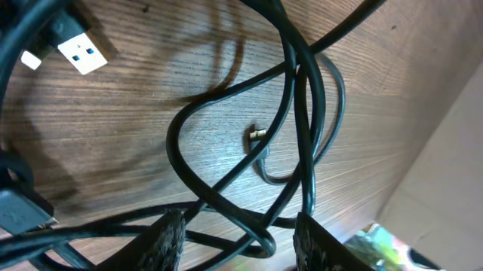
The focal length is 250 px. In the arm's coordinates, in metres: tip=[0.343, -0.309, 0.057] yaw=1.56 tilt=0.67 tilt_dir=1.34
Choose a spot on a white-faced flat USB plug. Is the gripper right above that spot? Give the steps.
White-faced flat USB plug: pixel (84, 53)
Where the gripper would land: (226, 207)
Gap right in the picture ≈ -0.027 m
Gap up in the picture ≈ 0.056 m
Picture right, in the arm's axes = (cos(yaw), sin(yaw)) = (cos(1.56), sin(1.56)) = (0.011, 1.000)
Picture up, in the arm's axes = (-sin(yaw), cos(yaw)) = (-1.000, 0.011)
Move = gap right × picture right + gap up × picture up = -0.027 × (0.011, 1.000) + 0.056 × (-1.000, 0.011) = (-0.056, -0.026) m
New position = tip + move = (0.343, -0.309) + (-0.056, -0.026) = (0.287, -0.335) m
Length of the move = √((-0.056)² + (-0.026)²) = 0.062 m
Lined up (within 0.02 m)? 0.062 ≥ 0.02, so no
